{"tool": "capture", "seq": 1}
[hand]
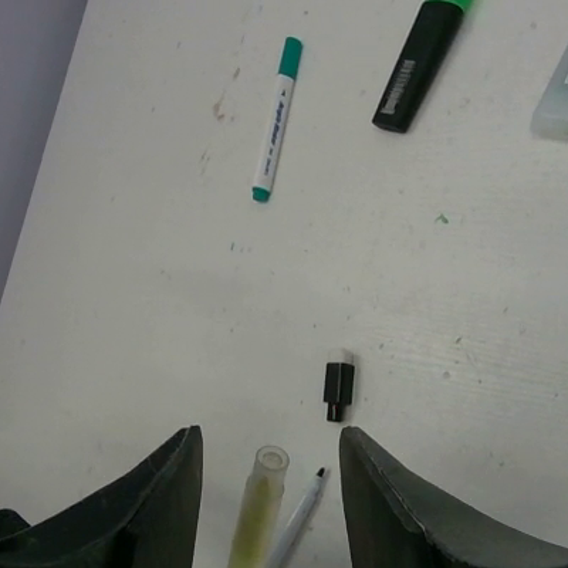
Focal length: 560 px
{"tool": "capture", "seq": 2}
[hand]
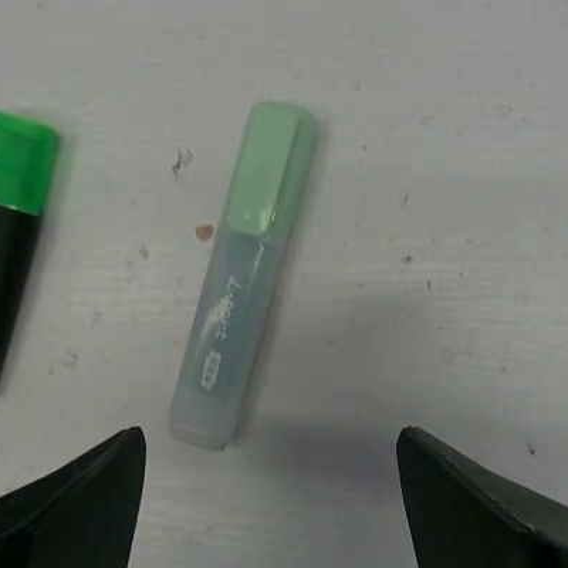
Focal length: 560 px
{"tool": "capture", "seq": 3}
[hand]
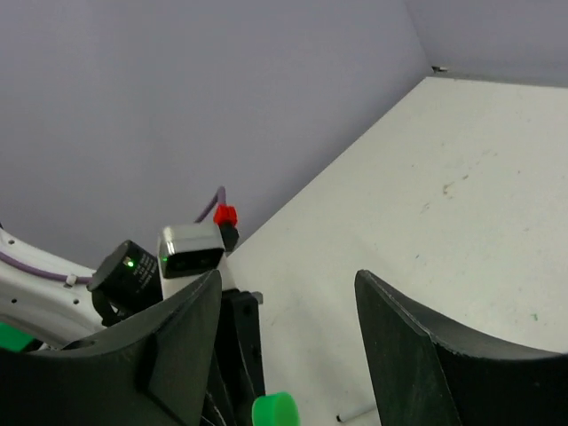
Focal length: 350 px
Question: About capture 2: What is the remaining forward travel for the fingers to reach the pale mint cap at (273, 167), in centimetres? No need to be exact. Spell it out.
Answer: eight centimetres

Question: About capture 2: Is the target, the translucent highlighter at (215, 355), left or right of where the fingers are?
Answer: left

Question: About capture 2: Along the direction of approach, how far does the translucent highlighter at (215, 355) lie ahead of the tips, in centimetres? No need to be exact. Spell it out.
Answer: four centimetres

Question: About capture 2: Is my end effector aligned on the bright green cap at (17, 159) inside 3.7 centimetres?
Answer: no

